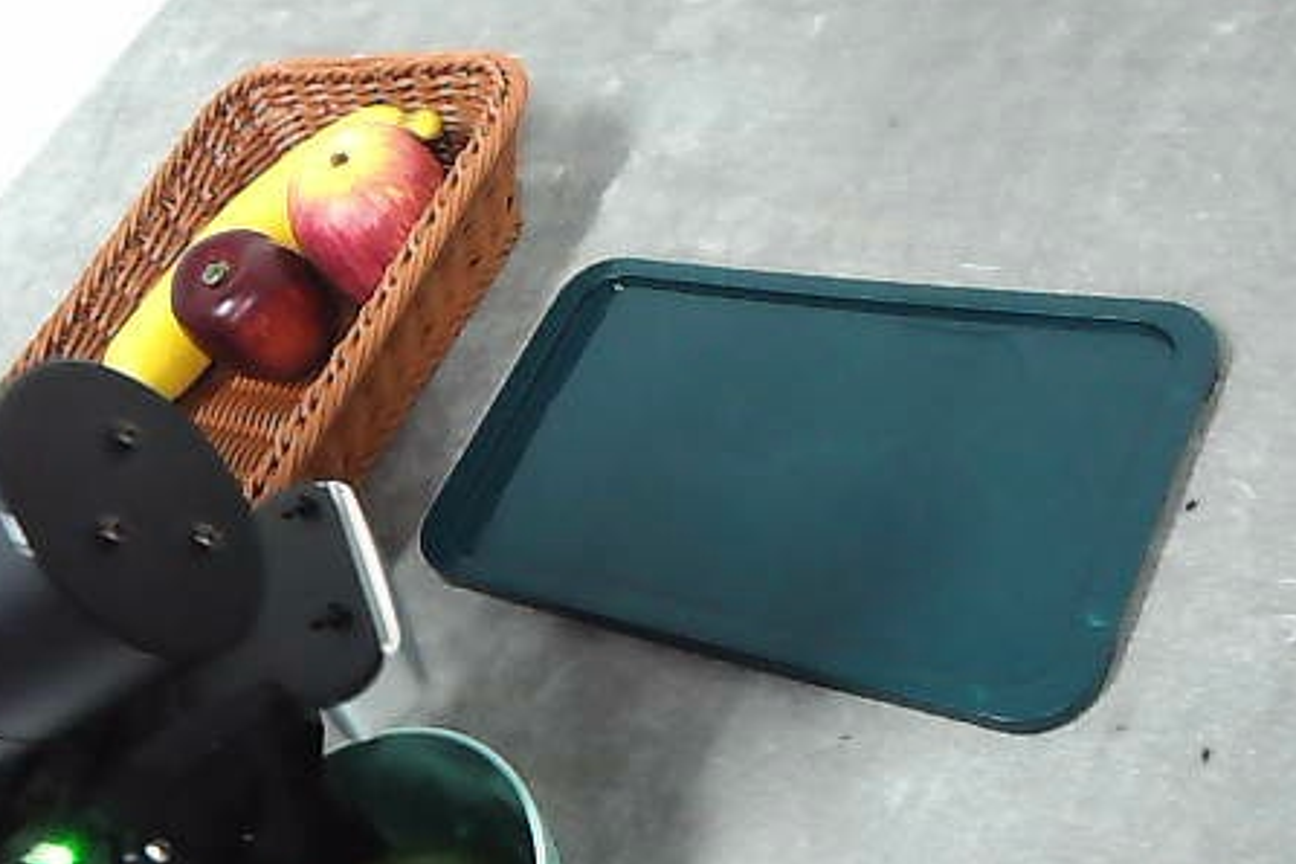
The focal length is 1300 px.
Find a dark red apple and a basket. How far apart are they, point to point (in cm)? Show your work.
Dark red apple: pixel (253, 302), depth: about 54.4 cm
Basket: pixel (285, 433), depth: about 48.8 cm
Difference across the image: about 6.8 cm
Depth difference = 54.4 - 48.8 = 5.6 cm
Total distance = sqrt(difference across the image^2 + depth difference^2) = sqrt(6.8^2 + 5.6^2) = 8.8 cm
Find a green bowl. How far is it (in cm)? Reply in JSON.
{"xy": [418, 781], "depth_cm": 39.6}
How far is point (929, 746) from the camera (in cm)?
39.7
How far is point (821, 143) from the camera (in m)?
0.558
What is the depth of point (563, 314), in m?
0.553
